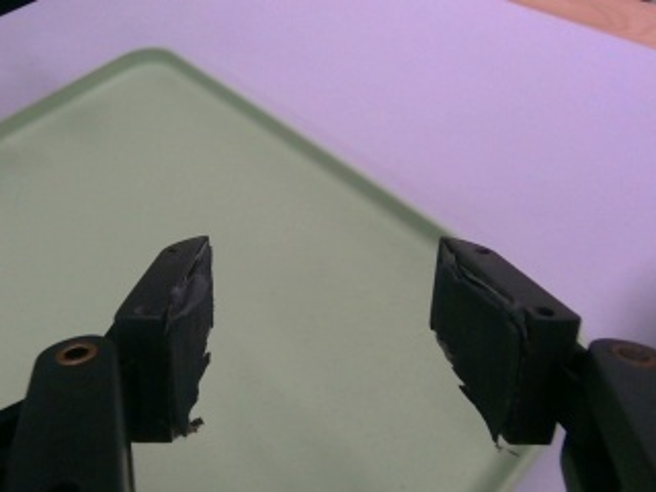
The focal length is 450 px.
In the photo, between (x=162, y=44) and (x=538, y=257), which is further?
(x=162, y=44)

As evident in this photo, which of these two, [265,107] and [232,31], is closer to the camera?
[265,107]

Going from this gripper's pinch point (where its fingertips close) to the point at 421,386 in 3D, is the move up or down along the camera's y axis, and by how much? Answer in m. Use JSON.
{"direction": "down", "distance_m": 0.056}

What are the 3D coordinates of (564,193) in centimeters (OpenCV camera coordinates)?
(13.3, -3.0, 26.4)

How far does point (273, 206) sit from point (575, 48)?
25.3 centimetres

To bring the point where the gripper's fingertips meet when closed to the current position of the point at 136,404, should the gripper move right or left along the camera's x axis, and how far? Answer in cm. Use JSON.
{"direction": "left", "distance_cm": 2.9}

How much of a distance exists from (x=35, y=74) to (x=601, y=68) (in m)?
0.444

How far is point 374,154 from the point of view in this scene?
288 millimetres

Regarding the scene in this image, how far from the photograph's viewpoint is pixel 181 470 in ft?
0.610

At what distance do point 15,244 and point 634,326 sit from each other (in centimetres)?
33.8

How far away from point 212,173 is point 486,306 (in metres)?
0.235

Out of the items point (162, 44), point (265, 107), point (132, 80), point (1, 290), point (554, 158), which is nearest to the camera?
point (1, 290)

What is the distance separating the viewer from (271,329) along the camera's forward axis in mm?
222

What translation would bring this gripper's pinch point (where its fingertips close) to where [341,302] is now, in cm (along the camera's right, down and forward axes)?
(0.8, 2.2, 11.6)

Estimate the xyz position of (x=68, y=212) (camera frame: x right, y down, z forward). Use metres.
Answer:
(-0.166, -0.022, 0.270)

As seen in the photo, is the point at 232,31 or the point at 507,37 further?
the point at 232,31

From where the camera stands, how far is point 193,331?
0.257 ft

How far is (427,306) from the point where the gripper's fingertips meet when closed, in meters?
0.125

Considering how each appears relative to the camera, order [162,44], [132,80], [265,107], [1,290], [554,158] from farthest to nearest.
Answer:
[162,44] > [132,80] > [265,107] > [554,158] > [1,290]

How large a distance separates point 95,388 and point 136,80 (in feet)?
1.140

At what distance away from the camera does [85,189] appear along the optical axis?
0.280 metres

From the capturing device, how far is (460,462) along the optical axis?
0.614 ft

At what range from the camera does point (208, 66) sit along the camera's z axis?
1.157ft

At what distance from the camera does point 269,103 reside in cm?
32.3

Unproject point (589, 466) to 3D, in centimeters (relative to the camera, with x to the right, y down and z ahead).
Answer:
(3.7, 3.1, 6.7)

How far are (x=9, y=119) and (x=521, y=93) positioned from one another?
370mm

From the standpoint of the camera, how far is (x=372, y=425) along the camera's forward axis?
195mm
